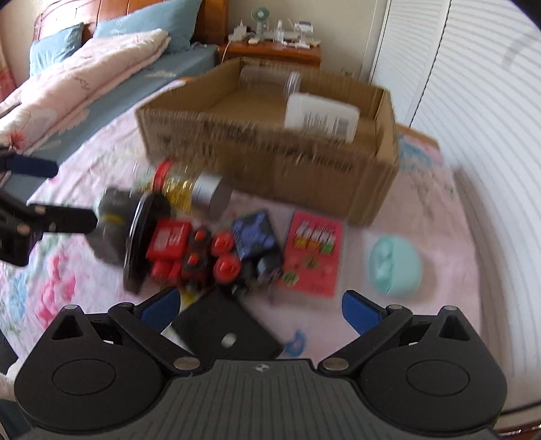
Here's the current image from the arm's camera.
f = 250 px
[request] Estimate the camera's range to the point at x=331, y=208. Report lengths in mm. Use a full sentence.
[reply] The estimated depth of the point at x=331, y=208 from the camera is 220 millimetres.
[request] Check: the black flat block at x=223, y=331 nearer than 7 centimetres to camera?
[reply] No.
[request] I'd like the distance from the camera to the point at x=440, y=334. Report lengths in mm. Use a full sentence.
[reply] The point at x=440, y=334 has a depth from the camera of 63 millimetres.
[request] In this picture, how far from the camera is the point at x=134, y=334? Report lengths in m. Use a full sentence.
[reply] The camera sees the point at x=134, y=334 at a depth of 0.07 metres.
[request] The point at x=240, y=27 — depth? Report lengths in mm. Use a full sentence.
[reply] The estimated depth of the point at x=240, y=27 from the camera is 973 millimetres.
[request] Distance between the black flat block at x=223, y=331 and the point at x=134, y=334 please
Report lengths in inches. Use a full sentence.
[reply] The actual distance between the black flat block at x=223, y=331 and the point at x=134, y=334 is close to 4 inches.
